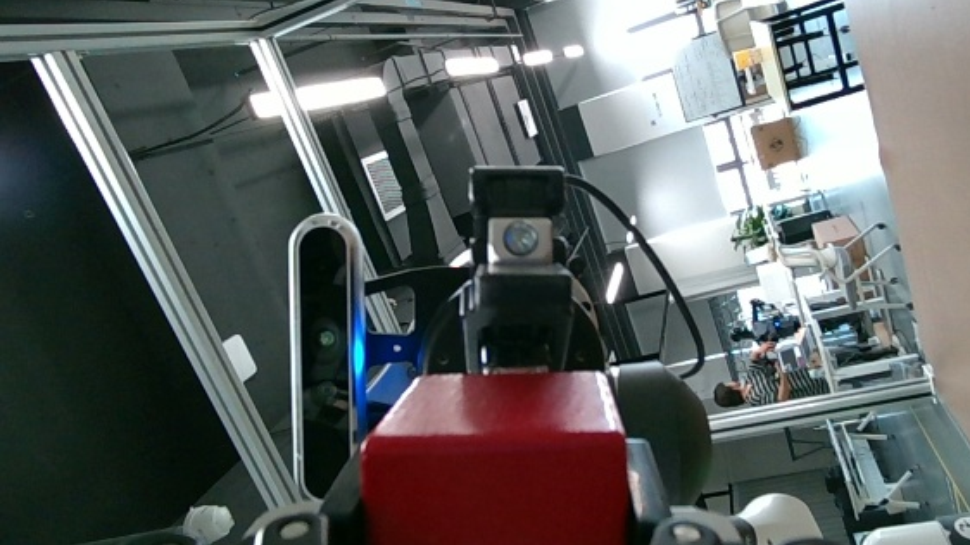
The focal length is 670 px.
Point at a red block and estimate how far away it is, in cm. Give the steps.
Pixel: (496, 490)
Edge pixels: (366, 509), (627, 505)
Size in the image = √((627 - 366)² + (509 - 505)²) = 261 px
Real size ≈ 4.8 cm
Distance = focal length · real size / size in the image = 670 · 4.8 / 261 = 12.3 cm
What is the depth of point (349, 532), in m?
0.125
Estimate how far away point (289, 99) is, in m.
1.441
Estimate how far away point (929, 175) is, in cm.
100.4
